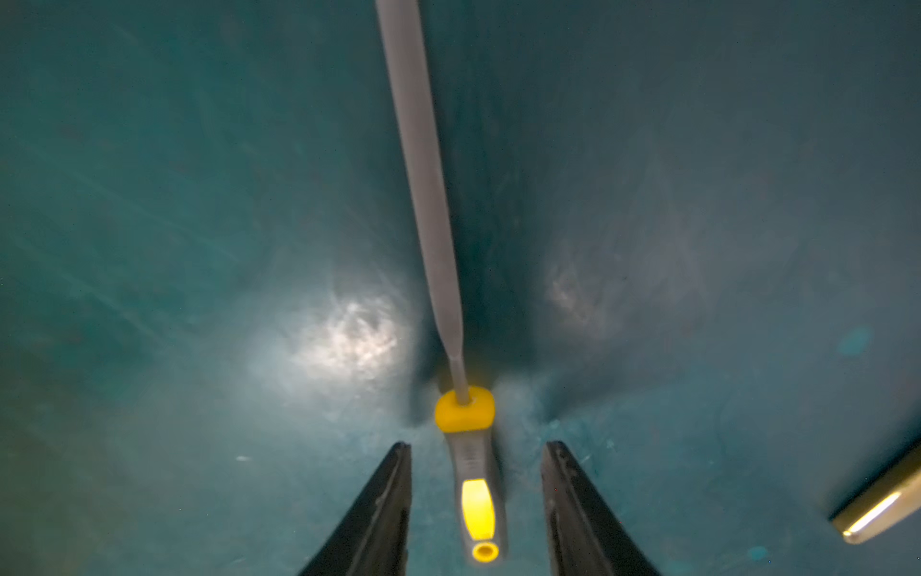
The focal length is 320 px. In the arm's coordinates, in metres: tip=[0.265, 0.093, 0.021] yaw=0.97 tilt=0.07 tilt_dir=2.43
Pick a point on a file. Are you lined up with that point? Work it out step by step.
File: pixel (432, 224)
Spot straight below the gripper: (462, 466)
Offset right in the image ≈ -0.007 m
Offset up in the image ≈ 0.065 m
Image right, in the arm's axes = (cos(yaw), sin(yaw)) = (cos(0.97), sin(0.97)) = (0.565, 0.825)
Image up, in the arm's axes = (-sin(yaw), cos(yaw)) = (-0.825, 0.565)
Move = offset right × image right + offset up × image up = -0.007 × (0.565, 0.825) + 0.065 × (-0.825, 0.565) = (-0.058, 0.031) m
Target = tip + move = (0.265, 0.093) + (-0.058, 0.031) = (0.207, 0.124) m
Length of the move = √((-0.058)² + 0.031²) = 0.066 m
Lined up (within 0.02 m)? 0.066 ≥ 0.02, so no
